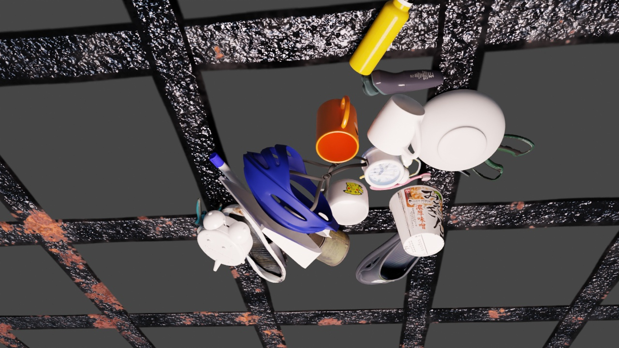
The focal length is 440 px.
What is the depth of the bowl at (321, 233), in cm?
102.1
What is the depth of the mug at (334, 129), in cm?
81.6
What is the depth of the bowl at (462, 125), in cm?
83.9
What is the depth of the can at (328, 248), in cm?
109.0
